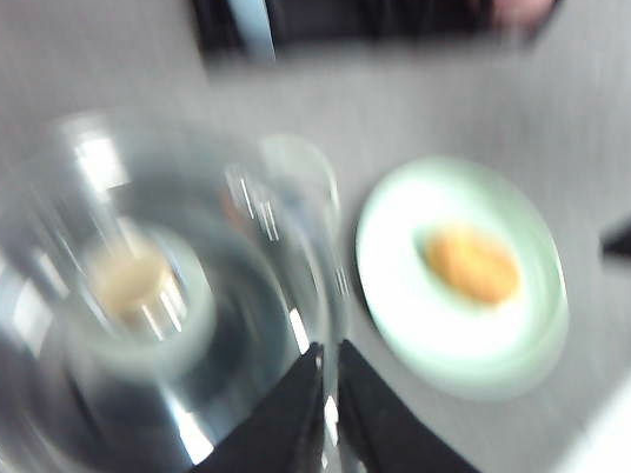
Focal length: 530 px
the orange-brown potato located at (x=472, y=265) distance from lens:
468 mm.
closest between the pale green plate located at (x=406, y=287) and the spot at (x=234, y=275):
The spot at (x=234, y=275).
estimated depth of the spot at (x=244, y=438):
84 mm.
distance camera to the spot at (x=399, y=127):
591 mm.
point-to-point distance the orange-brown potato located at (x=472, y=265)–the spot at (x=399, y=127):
197 mm.
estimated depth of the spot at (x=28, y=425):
346 mm.
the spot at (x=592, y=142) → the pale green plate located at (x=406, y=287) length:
315 mm.
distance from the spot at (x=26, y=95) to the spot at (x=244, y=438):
552 mm.
